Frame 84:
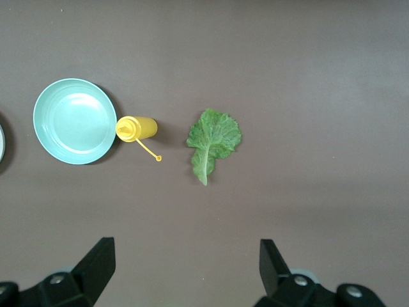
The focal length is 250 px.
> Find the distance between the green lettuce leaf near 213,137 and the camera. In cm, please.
57.3
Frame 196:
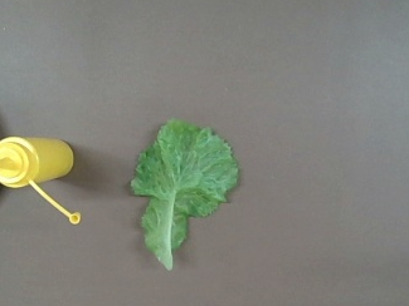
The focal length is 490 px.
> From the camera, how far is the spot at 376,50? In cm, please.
59.3
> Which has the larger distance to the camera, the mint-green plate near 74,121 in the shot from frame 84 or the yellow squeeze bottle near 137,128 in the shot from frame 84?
mint-green plate
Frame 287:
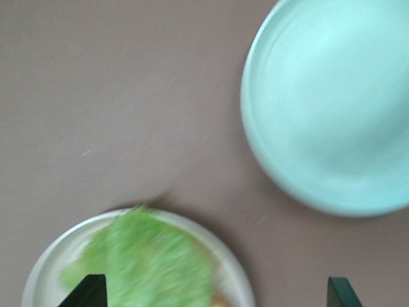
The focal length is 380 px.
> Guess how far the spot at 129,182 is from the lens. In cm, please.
35.1
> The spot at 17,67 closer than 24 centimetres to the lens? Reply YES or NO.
NO
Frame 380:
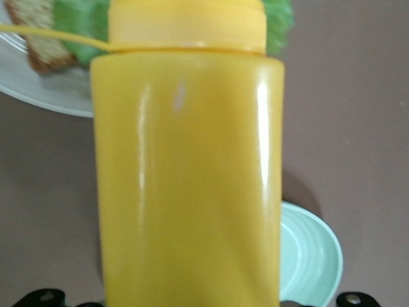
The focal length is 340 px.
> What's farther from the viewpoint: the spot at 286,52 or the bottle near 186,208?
spot at 286,52
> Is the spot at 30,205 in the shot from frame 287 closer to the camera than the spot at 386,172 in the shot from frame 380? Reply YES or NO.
NO
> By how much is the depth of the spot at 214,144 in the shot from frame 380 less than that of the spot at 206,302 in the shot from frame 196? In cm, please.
52.7
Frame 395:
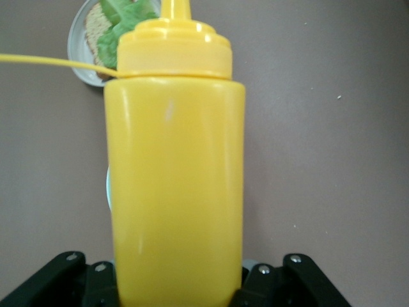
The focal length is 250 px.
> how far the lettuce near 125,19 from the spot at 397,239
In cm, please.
48.1
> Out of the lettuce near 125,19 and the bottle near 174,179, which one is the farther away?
lettuce
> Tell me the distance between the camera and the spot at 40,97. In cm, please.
48.7
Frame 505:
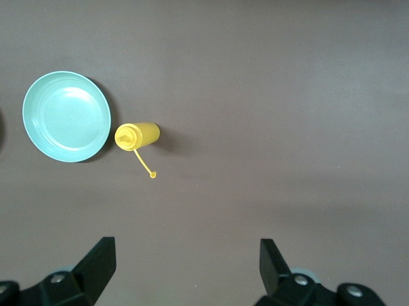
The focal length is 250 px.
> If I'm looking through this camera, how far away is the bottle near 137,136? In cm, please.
42.2
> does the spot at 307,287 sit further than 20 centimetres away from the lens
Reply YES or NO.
NO
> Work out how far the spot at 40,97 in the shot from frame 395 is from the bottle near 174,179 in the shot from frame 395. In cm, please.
53.4
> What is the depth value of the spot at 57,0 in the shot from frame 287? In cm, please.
33.8
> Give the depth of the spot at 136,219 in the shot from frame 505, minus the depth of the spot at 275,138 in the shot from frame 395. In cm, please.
26.0
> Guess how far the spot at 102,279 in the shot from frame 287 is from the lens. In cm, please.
15.2
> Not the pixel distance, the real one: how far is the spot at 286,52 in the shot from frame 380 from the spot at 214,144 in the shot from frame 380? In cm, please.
17.1
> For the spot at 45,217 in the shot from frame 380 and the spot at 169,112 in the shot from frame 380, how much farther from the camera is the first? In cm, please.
18.1
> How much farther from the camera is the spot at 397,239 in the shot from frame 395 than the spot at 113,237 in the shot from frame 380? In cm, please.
19.9
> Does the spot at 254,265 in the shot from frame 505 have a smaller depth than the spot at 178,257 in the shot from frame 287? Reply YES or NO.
NO
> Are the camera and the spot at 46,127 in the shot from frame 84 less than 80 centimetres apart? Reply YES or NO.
YES
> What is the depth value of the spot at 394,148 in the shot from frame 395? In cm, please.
29.2
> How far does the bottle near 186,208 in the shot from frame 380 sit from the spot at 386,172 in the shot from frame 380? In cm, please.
27.0
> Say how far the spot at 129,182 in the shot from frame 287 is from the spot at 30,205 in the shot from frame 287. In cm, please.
9.6
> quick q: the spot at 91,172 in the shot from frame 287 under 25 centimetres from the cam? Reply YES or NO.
NO
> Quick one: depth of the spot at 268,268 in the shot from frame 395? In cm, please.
11.0
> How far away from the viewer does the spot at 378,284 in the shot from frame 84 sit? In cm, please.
62.8
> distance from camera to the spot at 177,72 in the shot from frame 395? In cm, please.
7.4
